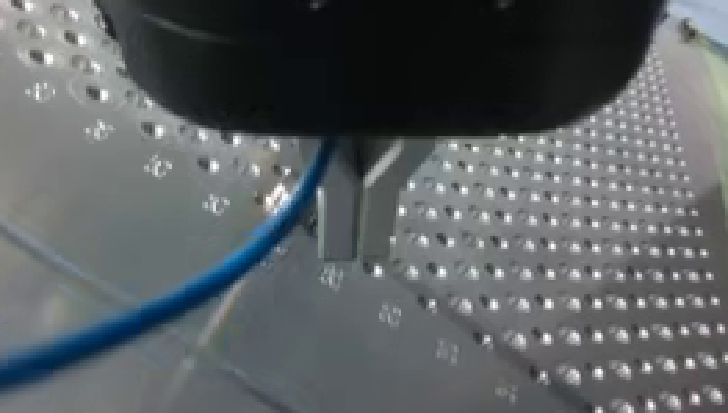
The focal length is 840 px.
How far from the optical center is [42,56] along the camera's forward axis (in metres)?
0.250

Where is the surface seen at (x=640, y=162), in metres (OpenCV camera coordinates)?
(0.145, -0.023, 0.457)

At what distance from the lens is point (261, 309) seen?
21.8cm

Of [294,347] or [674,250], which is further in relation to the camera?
[674,250]

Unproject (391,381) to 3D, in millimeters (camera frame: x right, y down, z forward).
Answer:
(7, 46, 224)

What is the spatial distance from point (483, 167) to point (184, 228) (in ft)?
0.540

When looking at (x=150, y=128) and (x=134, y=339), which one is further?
(x=150, y=128)

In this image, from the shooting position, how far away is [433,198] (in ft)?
1.017

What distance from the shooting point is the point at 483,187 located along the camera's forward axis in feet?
1.112

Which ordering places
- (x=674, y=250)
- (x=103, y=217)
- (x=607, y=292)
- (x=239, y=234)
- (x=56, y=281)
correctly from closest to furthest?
(x=56, y=281) < (x=103, y=217) < (x=239, y=234) < (x=607, y=292) < (x=674, y=250)

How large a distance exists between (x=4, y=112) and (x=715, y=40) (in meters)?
0.759

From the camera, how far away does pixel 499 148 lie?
37.6 centimetres

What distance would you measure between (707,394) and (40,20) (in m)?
0.260

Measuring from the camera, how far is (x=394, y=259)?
268mm

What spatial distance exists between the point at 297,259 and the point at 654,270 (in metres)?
0.186

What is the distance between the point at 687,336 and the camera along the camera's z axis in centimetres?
33.3

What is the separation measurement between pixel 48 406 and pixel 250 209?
97mm

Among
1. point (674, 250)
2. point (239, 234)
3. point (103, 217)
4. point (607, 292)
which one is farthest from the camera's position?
point (674, 250)

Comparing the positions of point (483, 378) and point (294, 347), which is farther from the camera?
point (483, 378)

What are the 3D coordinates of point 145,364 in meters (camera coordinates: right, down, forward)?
(-0.049, 0.035, 0.184)

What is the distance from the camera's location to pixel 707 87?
0.668 meters

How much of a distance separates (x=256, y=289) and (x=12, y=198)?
6.6cm

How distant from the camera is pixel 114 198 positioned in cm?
21.9
